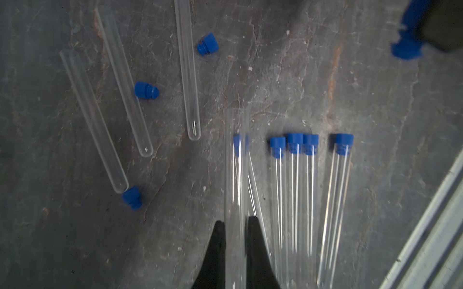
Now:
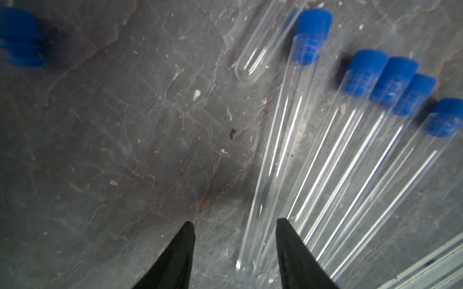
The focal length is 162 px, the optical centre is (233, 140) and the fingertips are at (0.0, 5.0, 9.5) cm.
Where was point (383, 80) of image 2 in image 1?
[289, 145]
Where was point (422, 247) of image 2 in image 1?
[401, 227]
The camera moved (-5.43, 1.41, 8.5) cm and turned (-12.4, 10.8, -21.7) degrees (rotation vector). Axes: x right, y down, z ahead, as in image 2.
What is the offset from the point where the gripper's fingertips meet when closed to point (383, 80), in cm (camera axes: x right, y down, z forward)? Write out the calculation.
In image 1: (289, 145)
Lens distortion: small
Corrected for the turn = (289, 145) rotated by (12.4, -10.8, 21.7) degrees = (258, 125)
Disparity in x = 258 - 383 = -125 px
Pixels from centre = 258 - 233 = 25 px
Depth = (focal length * move right - pixels from centre * move ahead) / disparity = (162 * (-5.43) - 25 * 8.5) / (-125) = (-879.66 - 212.5) / (-125) = -1092.16 / (-125) = 8.7 cm
Right of the camera: about 8.1 cm
Down from the camera: about -3.0 cm
From the fingertips = (right, down, depth) - fingertips = (8.1, -3.0, 8.7) - (0.0, 5.0, 9.5) = (8.1, -8.0, -0.8) cm
If I closed now, would that point be between the fingertips? no
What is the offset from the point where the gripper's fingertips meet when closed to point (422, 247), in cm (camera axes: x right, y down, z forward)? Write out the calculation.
In image 1: (401, 227)
Lens distortion: small
Corrected for the turn = (401, 227) rotated by (12.4, -10.8, 21.7) degrees = (309, 216)
Disparity in x = 309 - 422 = -113 px
Pixels from centre = 309 - 233 = 76 px
Depth = (focal length * move right - pixels from centre * move ahead) / disparity = (162 * (-5.43) - 76 * 8.5) / (-113) = (-879.66 - 646) / (-113) = -1525.66 / (-113) = 13.5 cm
Right of the camera: about 15.7 cm
Down from the camera: about 8.4 cm
From the fingertips = (right, down, depth) - fingertips = (15.7, 8.4, 13.5) - (0.0, 5.0, 9.5) = (15.7, 3.4, 4.0) cm
If I closed now, would that point be between the fingertips? no
